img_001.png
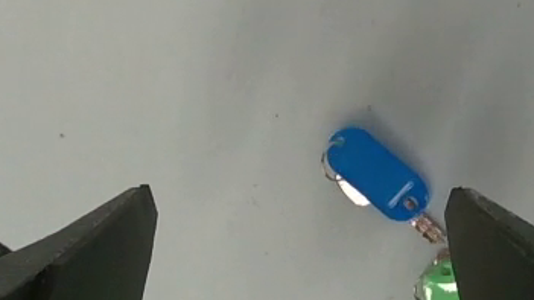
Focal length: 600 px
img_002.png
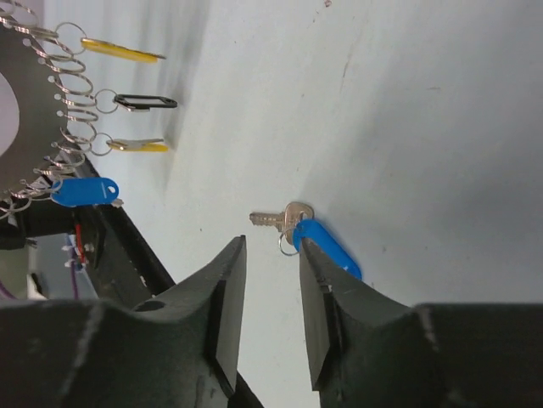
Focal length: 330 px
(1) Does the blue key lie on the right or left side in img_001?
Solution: Right
